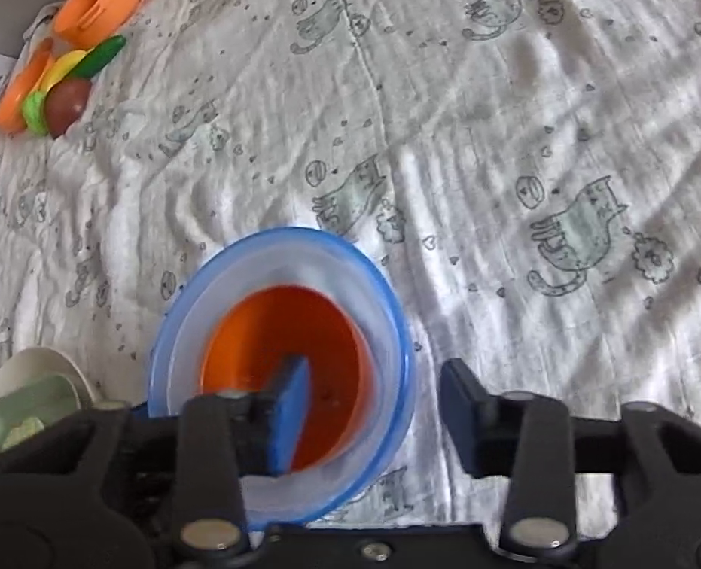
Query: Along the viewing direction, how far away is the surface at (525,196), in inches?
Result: 8
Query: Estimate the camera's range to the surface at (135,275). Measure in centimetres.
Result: 30
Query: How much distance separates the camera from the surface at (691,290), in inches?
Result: 6
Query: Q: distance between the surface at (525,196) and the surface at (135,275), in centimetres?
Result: 21
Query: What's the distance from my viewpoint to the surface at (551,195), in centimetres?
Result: 20
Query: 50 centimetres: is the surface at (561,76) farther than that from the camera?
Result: No
